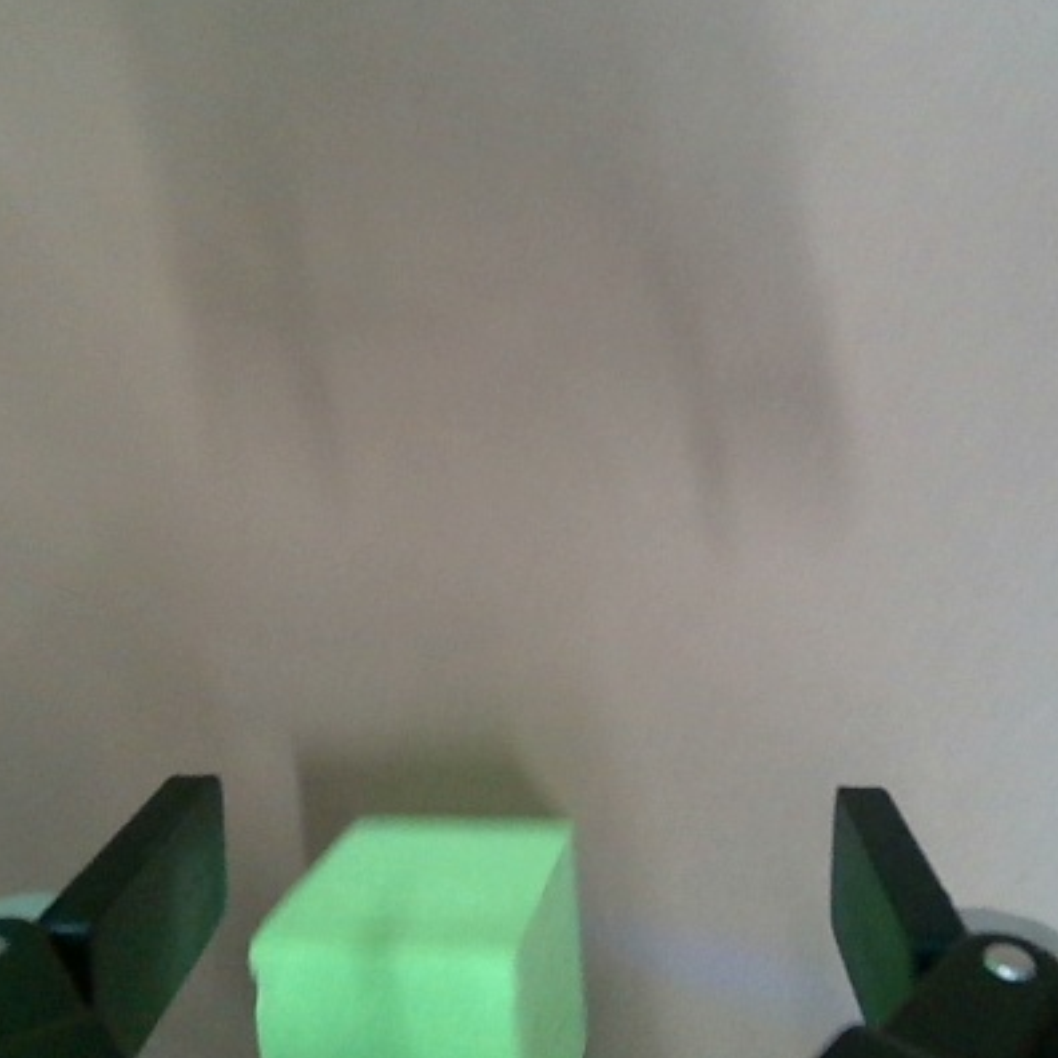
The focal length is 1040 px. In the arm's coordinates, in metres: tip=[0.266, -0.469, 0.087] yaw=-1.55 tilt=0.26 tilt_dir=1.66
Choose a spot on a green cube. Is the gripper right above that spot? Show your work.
Green cube: at (423, 965)
Where the gripper would land: (652, 658)
Gap right in the picture ≈ -0.035 m
Gap up in the picture ≈ -0.047 m
Picture right, in the arm's axes = (cos(yaw), sin(yaw)) = (cos(-1.55), sin(-1.55)) = (0.021, -1.000)
Picture up, in the arm's axes = (-sin(yaw), cos(yaw)) = (1.000, 0.021)
Move = gap right × picture right + gap up × picture up = -0.035 × (0.021, -1.000) + (-0.047) × (1.000, 0.021) = (-0.048, 0.034) m
Target = tip + move = (0.266, -0.469) + (-0.048, 0.034) = (0.218, -0.435) m
Length of the move = √((-0.048)² + 0.034²) = 0.059 m
Lined up (within 0.02 m)? 0.059 ≥ 0.02, so no
